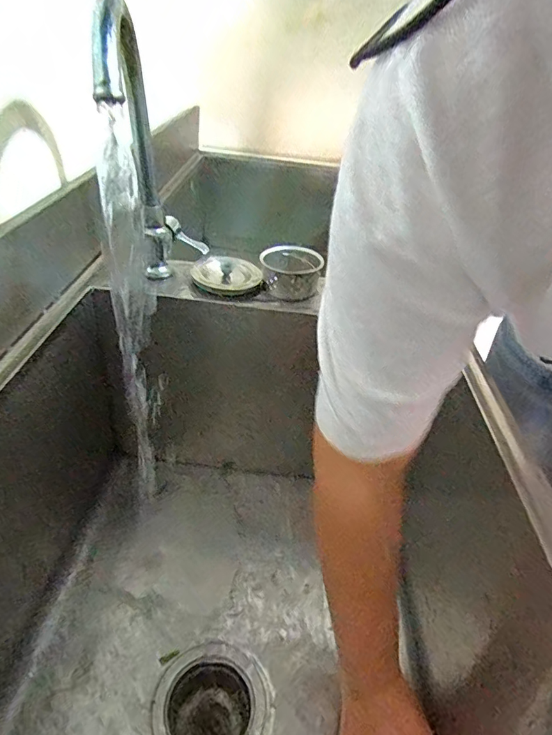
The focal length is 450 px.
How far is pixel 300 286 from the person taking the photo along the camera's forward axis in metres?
0.511

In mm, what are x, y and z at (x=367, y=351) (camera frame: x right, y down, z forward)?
(56, -10, 275)

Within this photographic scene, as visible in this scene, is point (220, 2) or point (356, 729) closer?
point (356, 729)

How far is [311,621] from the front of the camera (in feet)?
1.652

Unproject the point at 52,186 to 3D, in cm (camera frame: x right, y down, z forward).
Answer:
(-23.4, -19.0, 46.9)

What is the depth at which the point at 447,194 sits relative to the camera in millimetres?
197

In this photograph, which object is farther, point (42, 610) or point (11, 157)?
point (42, 610)

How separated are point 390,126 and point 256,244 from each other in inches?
34.99

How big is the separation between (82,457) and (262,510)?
9.64 inches

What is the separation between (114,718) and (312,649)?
20.1 cm

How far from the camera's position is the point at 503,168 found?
0.620 feet

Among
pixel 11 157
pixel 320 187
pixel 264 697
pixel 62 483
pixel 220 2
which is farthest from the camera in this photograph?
pixel 320 187

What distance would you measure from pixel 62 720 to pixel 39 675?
0.149ft

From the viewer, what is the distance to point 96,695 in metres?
0.428

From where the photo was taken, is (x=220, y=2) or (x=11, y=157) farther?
(x=220, y=2)

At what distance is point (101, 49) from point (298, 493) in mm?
535

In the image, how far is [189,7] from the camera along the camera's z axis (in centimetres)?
80.4

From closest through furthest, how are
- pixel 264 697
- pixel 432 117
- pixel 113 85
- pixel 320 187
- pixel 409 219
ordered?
pixel 432 117 < pixel 409 219 < pixel 113 85 < pixel 264 697 < pixel 320 187

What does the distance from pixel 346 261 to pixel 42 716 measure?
1.577 feet

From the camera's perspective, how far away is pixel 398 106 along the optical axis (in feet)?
0.649

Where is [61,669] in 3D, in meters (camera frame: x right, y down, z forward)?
(-0.209, 0.295, 0.436)

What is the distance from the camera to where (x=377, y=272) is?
24.2cm

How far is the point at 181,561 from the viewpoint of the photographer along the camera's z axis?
0.548 m
